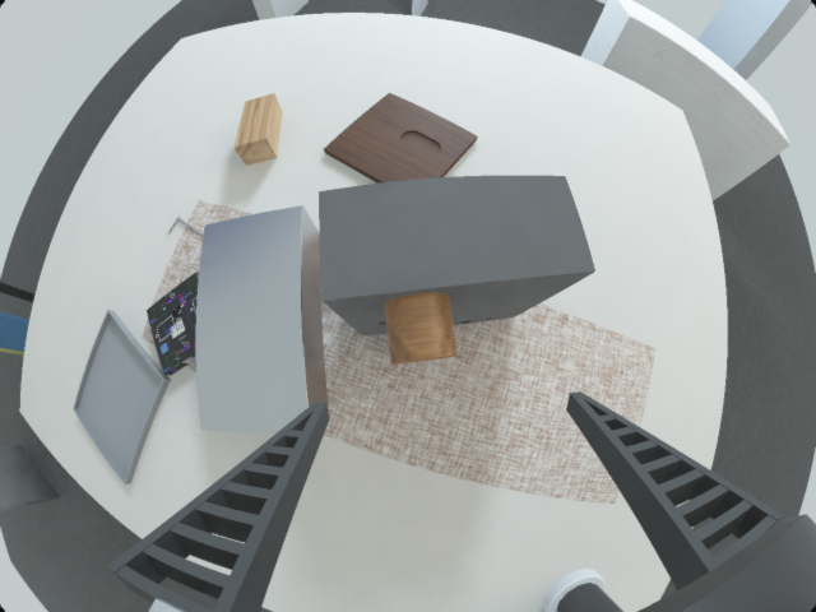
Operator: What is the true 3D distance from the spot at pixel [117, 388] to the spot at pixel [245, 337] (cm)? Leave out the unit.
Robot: 30
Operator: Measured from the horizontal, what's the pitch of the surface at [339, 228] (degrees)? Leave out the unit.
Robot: 0
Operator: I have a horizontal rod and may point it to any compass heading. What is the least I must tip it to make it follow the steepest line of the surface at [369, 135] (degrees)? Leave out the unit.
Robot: 0
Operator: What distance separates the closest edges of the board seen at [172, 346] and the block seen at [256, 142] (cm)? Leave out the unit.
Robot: 17
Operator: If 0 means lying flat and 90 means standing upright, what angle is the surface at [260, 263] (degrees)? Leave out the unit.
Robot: 0
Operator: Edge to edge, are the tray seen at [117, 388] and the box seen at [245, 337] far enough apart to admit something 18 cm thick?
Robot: no
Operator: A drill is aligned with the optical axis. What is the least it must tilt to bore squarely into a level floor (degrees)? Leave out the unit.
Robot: 12
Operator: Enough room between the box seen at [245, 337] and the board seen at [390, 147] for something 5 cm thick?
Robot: yes
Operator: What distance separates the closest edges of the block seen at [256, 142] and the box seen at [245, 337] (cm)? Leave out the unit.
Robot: 13
